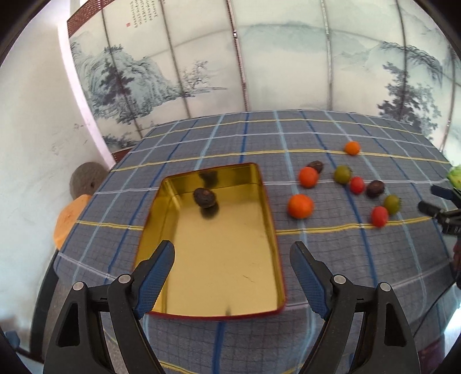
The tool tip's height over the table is 104 mm.
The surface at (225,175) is 31 mm above the table.
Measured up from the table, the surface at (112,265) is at 0 mm.
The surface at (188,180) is 33 mm above the table.
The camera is 218 mm above the table.
